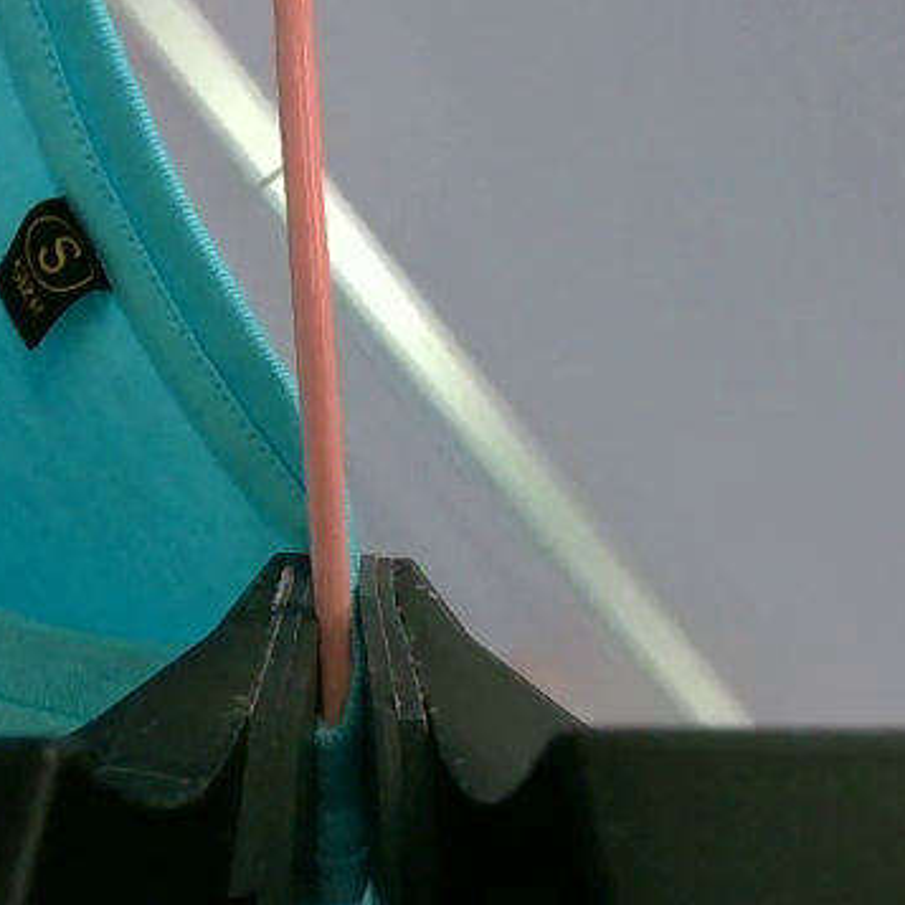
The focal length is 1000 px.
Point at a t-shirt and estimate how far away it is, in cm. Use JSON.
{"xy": [92, 480], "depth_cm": 15.4}
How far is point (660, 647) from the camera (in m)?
0.41
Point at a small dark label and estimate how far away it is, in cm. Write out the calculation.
Position in the image: (49, 269)
Edges: (15, 236), (70, 303)
Size in the image = sqrt((70 - 15)^2 + (303 - 236)^2) = 87 px
Real size: about 1.4 cm
Depth = focal length * real size / size in the image = 1000 * 1.4 / 87 = 16.1 cm
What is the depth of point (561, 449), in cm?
41.0
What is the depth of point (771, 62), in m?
0.39
